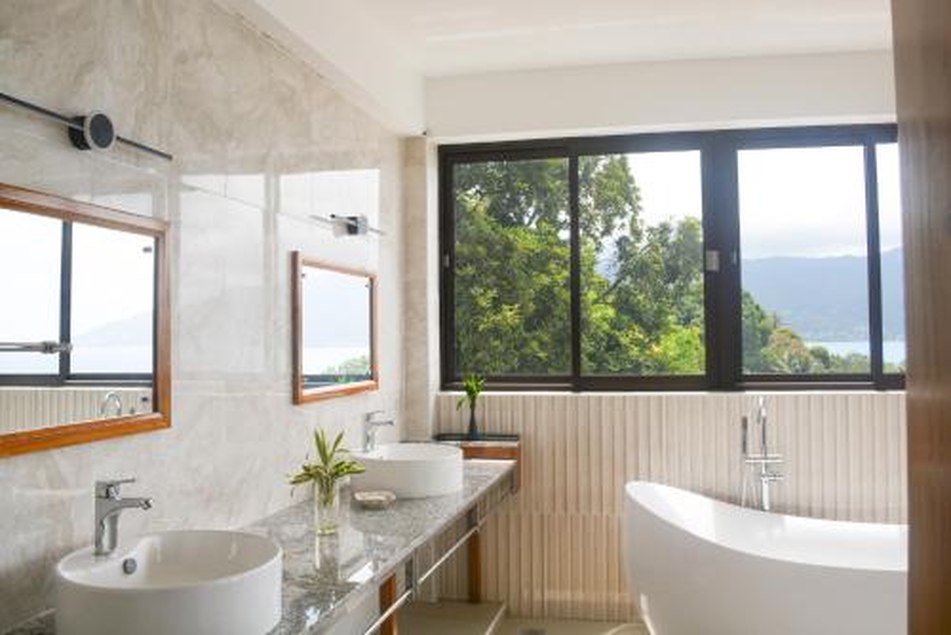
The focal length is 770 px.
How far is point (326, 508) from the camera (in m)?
2.160
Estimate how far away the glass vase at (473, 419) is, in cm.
362.7
